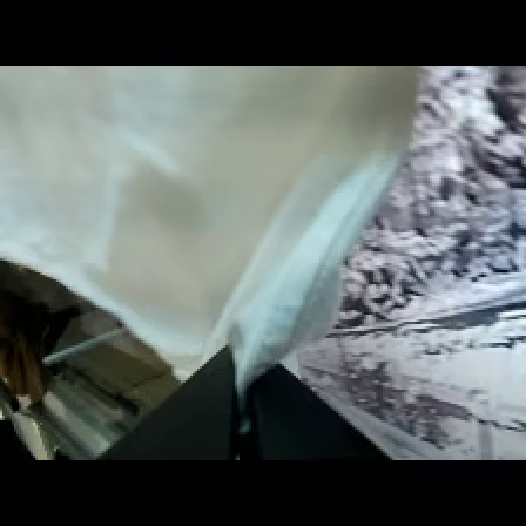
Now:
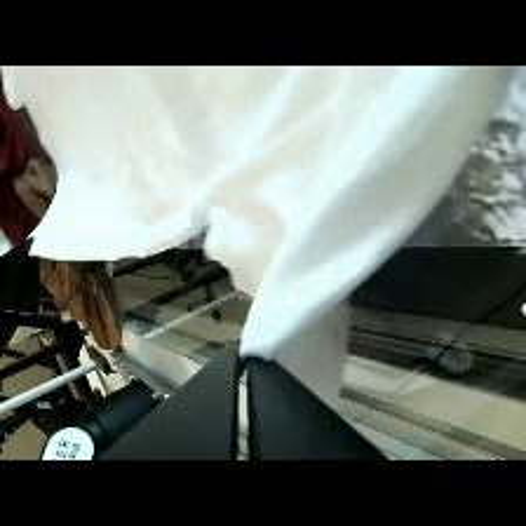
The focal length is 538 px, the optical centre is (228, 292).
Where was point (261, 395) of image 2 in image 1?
on the gripper
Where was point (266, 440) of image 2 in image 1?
on the gripper
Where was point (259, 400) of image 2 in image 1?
on the gripper
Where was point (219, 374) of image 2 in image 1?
on the gripper
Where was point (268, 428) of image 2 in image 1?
on the gripper
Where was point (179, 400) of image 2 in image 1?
on the gripper
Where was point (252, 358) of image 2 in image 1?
on the gripper
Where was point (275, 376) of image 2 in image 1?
on the gripper
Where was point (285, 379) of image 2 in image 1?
on the gripper
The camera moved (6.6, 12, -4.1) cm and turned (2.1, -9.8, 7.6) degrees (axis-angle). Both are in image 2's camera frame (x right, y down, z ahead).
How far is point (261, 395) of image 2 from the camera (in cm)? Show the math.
Match in image 1: it moves with the camera, so can't triangulate
Depth by eye ≈ 12.6 cm
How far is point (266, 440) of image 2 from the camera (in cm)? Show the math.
Match in image 1: it moves with the camera, so can't triangulate
Depth by eye ≈ 10.7 cm
